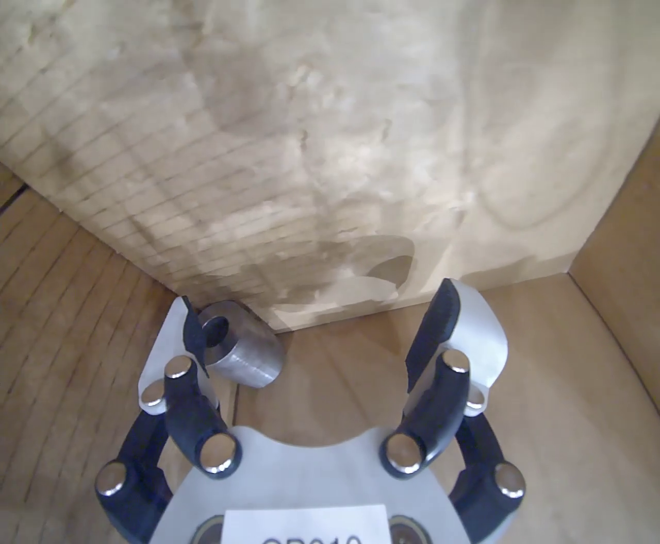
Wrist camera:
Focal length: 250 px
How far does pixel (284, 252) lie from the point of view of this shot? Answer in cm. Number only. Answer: 14.6
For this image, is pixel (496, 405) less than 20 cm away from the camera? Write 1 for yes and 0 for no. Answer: 1
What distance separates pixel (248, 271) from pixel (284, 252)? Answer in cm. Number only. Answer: 2.9
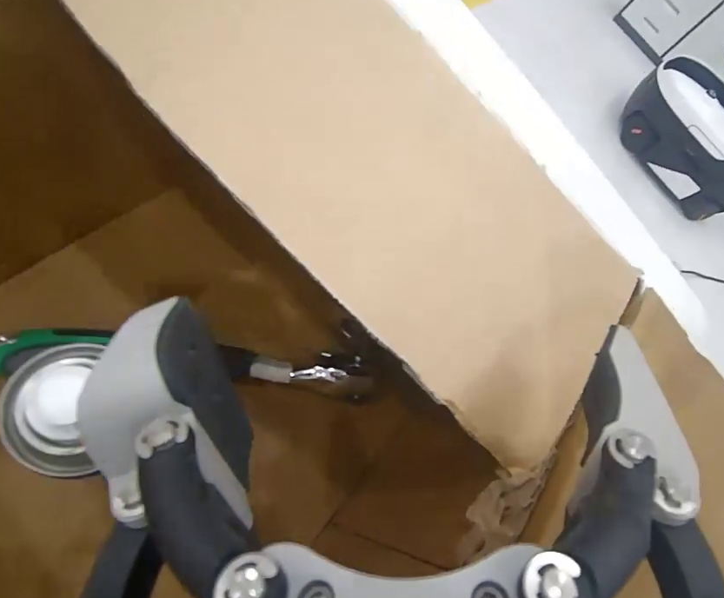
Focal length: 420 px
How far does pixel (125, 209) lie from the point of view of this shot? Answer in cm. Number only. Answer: 25.9
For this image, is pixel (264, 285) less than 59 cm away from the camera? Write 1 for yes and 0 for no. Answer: 1
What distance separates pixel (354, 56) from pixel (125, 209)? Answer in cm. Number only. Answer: 17.2
